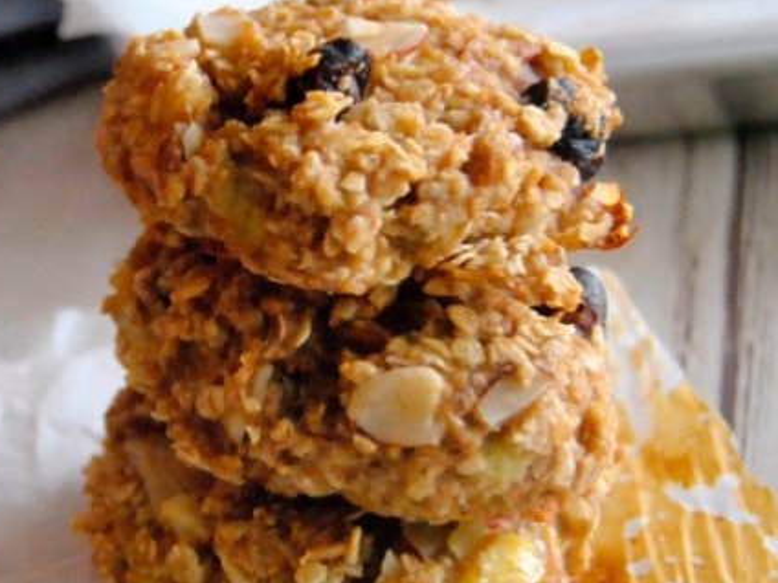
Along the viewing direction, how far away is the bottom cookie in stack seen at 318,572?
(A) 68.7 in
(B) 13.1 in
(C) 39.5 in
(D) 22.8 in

(B) 13.1 in

